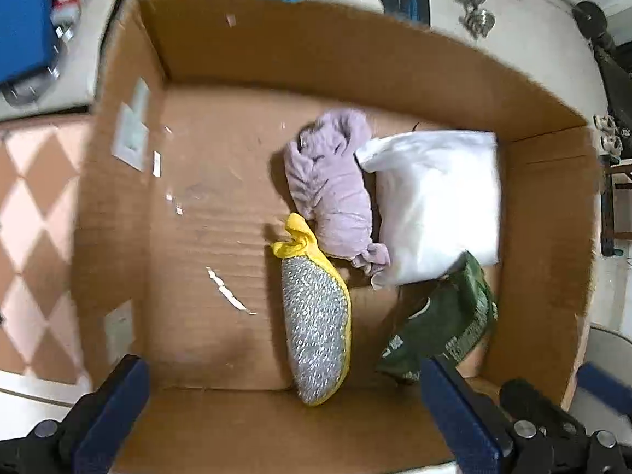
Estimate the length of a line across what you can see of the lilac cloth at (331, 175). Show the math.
Real span: about 9.8 cm
Edges: (323, 114), (343, 260)
Span in pixels = sqrt((343 - 323)^2 + (260 - 114)^2) = 147 px
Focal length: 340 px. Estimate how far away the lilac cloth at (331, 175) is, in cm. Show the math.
Distance from the camera = focal length * real span / span in pixels = 340 * 9.8 / 147 = 22.7 cm
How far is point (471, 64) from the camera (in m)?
0.162
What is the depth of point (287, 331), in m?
0.226
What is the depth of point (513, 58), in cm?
107.5
